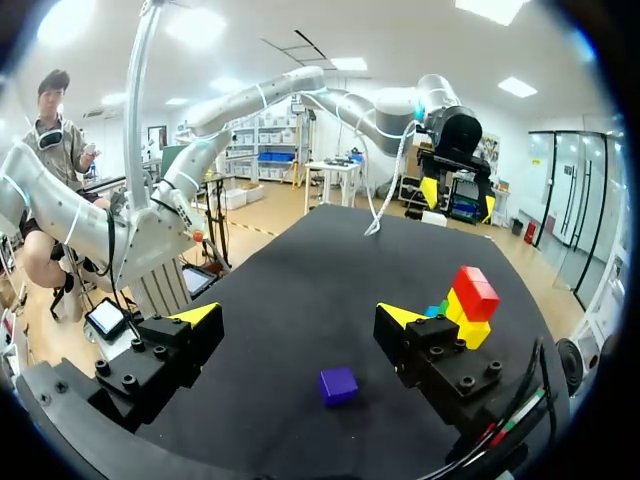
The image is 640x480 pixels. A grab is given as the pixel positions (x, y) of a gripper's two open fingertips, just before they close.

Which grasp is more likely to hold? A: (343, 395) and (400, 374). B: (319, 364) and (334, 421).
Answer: B

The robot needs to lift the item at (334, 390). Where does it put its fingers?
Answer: [[310, 396], [358, 383]]

